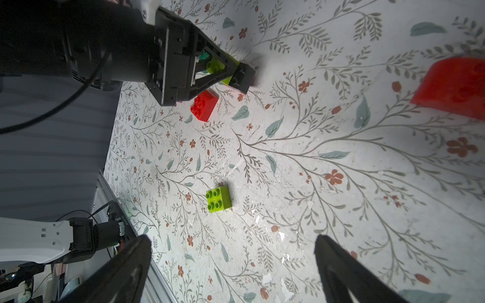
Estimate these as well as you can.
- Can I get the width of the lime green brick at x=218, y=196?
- 3.6cm
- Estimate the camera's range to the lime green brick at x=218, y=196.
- 25.8cm
